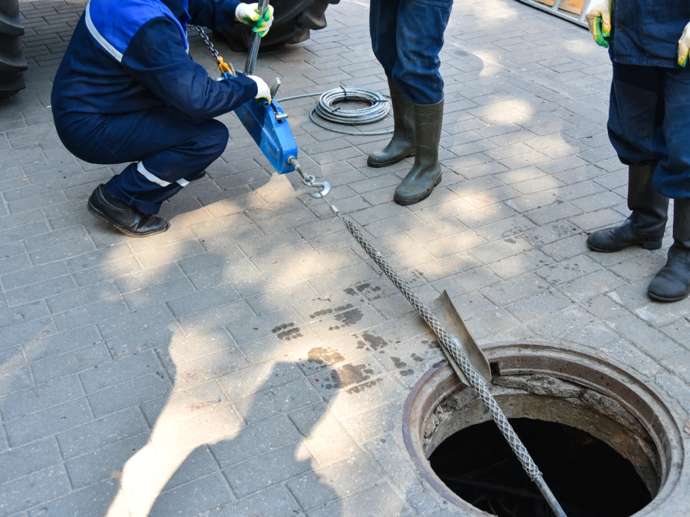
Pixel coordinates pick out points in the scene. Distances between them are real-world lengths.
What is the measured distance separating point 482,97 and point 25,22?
412 centimetres

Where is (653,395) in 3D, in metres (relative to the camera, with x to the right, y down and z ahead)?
(1.16, 0.52, 2.79)

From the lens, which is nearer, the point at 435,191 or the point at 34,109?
the point at 435,191

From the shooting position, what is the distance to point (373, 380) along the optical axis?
2839 millimetres

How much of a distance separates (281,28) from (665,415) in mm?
4274

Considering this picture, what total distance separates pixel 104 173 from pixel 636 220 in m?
2.88

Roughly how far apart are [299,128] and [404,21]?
132cm

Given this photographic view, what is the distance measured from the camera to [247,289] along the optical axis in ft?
10.9

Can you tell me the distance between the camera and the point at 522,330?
3.10m

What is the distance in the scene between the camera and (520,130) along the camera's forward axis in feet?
15.6

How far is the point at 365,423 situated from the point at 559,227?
1717mm

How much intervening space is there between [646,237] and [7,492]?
2941 millimetres

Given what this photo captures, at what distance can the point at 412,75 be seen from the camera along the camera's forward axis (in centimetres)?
378

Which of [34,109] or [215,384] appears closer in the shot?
[215,384]

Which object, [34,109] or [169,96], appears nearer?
[169,96]

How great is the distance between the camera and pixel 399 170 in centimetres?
432

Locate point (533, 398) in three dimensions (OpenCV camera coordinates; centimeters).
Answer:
(79, 59, 309)

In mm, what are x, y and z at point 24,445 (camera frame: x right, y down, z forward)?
(-1118, 652, 2535)

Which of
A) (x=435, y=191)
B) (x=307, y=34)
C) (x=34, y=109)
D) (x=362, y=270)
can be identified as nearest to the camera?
(x=362, y=270)

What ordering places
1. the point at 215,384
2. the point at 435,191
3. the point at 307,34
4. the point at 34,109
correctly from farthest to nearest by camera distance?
the point at 307,34, the point at 34,109, the point at 435,191, the point at 215,384

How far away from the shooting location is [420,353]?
117 inches

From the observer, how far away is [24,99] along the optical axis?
512 centimetres

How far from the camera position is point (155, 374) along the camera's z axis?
9.34ft
